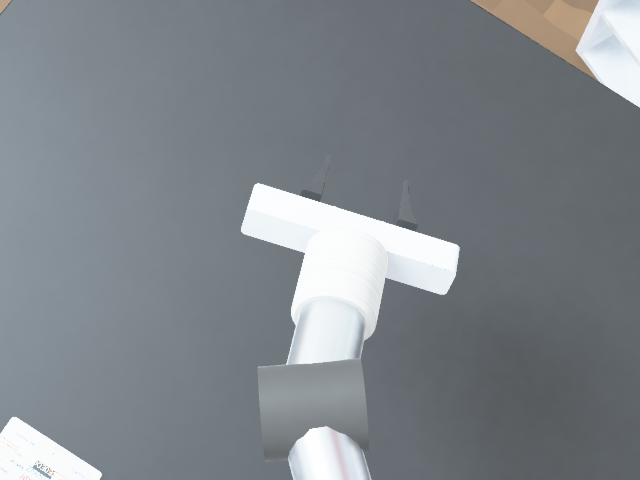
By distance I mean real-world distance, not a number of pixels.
I'm wondering how far the spot at 588,6 is from the spot at 387,86.
86.3 cm
How far into the scene is the spot at 257,197, counting from the camera?
88.8 cm
Report the depth value at the spot at 169,139.
112.1 cm
The spot at 588,6 is how far from the camera?
190.8 cm
depth from camera for the spot at 390,248
88.8 cm
Depth to the spot at 387,86, please.
113.4 cm
Can you tell how far the spot at 198,216 is from the camera?
110.4 cm
The spot at 97,395 — depth?
106.6 cm
